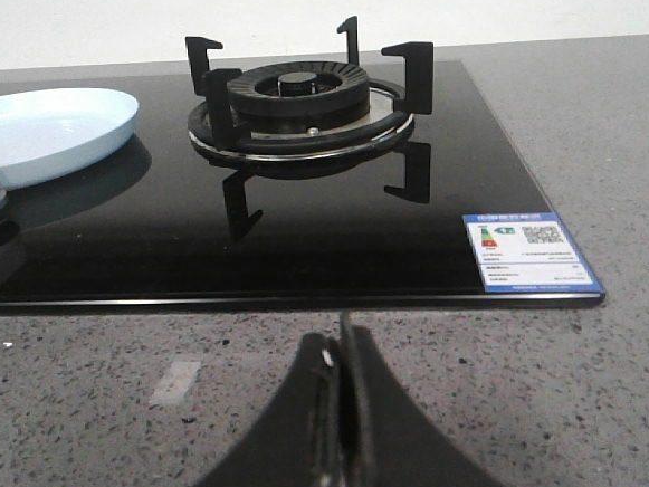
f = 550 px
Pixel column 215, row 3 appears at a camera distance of 65.7 centimeters.
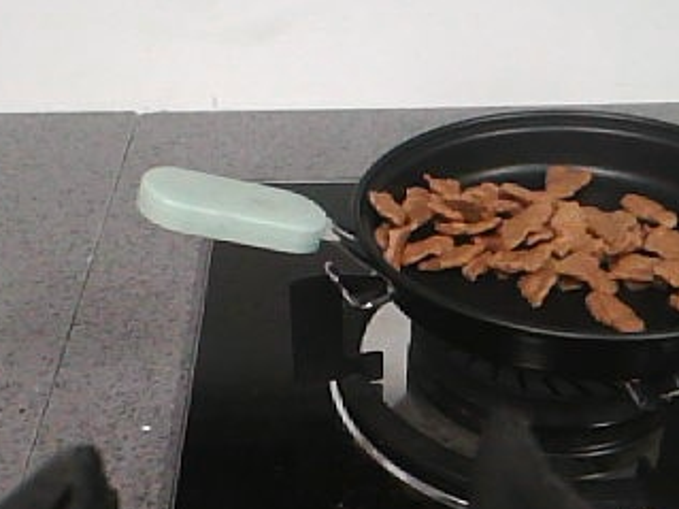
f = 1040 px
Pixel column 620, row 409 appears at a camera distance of 38.2 centimeters.
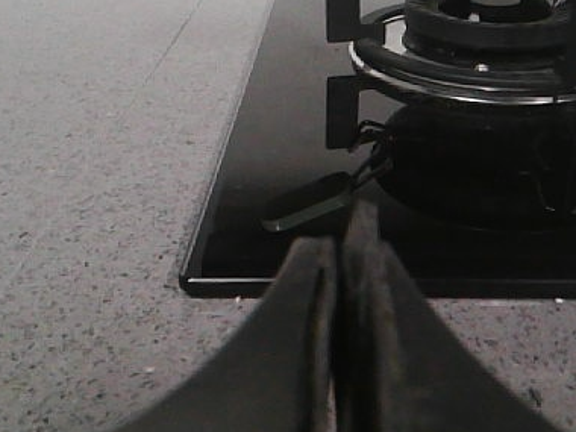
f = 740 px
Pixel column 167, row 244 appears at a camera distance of 28.5 centimeters.
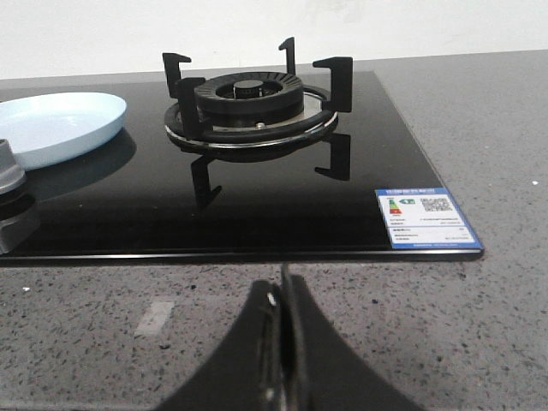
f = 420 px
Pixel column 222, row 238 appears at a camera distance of 25.0 centimeters.
